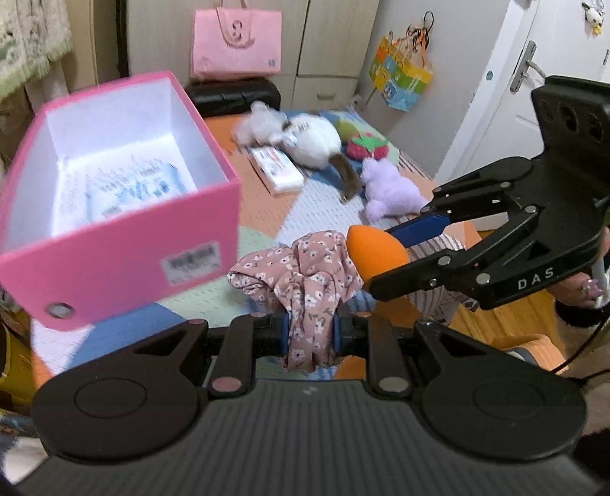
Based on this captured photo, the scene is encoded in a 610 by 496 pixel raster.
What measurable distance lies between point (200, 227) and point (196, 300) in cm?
8.0

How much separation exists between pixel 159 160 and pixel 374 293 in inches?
13.28

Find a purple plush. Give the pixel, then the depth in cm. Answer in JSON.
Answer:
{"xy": [389, 191], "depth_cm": 34.6}

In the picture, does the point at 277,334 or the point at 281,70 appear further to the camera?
the point at 281,70

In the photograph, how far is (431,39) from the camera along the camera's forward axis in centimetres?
79.7

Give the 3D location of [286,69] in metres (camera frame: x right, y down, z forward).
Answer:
(-0.094, -0.709, 1.064)

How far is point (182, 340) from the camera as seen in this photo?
0.079m

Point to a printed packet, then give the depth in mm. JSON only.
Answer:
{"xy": [126, 191], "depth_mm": 278}

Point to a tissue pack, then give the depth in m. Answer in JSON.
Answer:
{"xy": [276, 172], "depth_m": 0.345}

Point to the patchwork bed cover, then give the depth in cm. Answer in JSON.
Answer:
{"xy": [305, 198], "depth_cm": 35.3}

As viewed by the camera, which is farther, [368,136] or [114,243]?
[368,136]

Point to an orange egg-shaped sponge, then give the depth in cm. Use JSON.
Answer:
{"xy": [376, 254], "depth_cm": 18.1}

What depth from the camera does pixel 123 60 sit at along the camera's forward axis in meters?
0.777

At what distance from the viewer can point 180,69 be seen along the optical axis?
2.838ft

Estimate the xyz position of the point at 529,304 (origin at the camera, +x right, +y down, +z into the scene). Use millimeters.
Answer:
(1126, 346, 1097)

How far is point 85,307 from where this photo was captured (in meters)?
0.174

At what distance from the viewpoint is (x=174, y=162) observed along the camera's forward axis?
351 mm

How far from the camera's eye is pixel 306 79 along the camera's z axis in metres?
1.146

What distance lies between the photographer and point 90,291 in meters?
0.167

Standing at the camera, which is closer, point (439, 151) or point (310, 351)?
point (310, 351)

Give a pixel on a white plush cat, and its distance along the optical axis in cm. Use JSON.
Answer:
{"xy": [317, 145], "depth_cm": 35.4}

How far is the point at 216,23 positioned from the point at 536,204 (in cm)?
103.0

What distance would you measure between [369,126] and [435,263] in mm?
465
